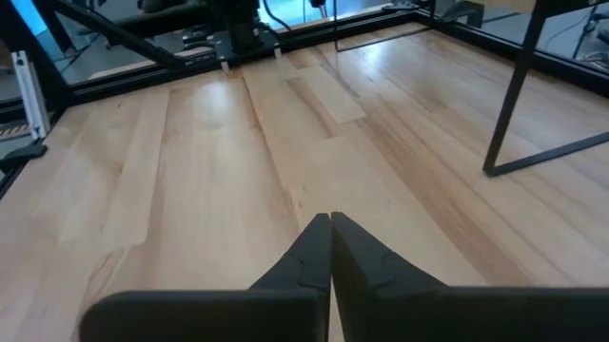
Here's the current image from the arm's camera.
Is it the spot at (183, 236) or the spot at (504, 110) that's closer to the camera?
The spot at (504, 110).
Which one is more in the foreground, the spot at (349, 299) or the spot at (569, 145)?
The spot at (349, 299).
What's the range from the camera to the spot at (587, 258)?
Approx. 8.9 inches.
